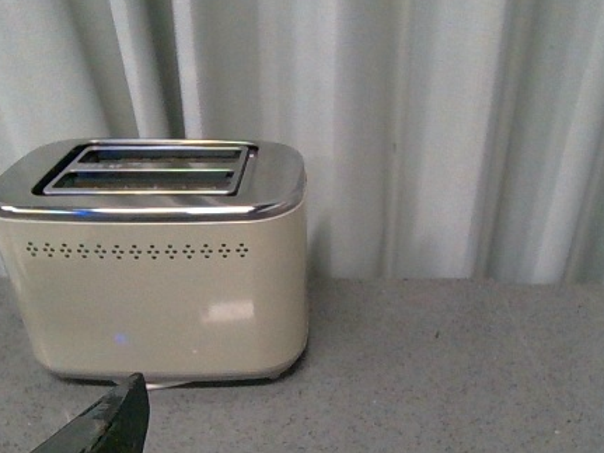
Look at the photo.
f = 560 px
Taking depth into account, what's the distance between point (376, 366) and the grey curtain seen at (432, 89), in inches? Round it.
I'd say 12 in.

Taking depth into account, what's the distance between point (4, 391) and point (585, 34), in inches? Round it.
I'd say 25 in.

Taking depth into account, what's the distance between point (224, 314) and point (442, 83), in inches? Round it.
I'd say 13 in.

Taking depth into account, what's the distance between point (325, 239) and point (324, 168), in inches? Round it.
I'd say 3 in.

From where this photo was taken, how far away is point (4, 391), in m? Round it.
Point (4, 391) sits about 0.50 m away.

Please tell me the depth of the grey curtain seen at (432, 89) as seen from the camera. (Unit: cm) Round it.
Around 59 cm.

